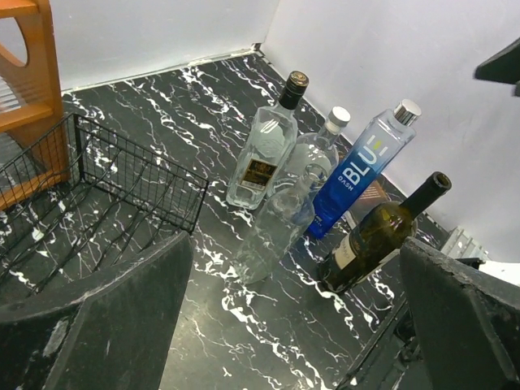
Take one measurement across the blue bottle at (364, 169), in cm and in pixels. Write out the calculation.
Real span ≈ 5.6 cm
Edge pixels: (347, 154), (374, 178)
Apparent span = √((374 - 347)² + (178 - 154)²) = 36 px
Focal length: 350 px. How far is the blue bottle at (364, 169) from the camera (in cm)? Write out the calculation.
Distance = focal length · real span / apparent span = 350 · 5.6 / 36 = 54.4 cm
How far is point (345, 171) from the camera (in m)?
0.572
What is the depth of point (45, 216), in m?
0.508
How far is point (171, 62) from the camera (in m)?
0.806
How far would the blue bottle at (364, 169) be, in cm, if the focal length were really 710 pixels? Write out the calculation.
Distance = focal length · real span / apparent span = 710 · 5.6 / 36 = 110.4 cm
